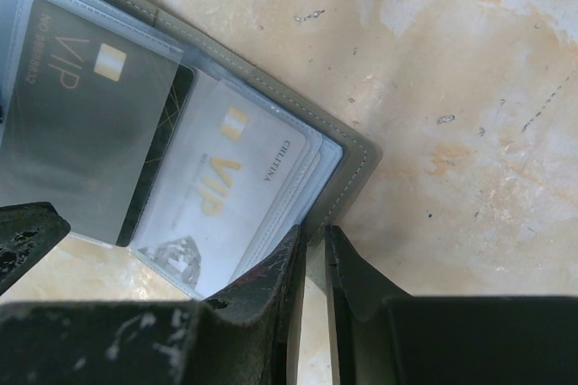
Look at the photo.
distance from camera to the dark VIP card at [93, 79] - 132 mm
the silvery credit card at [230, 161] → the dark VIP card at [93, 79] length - 56 mm
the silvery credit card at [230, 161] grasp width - 47 mm
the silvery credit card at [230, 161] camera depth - 145 mm
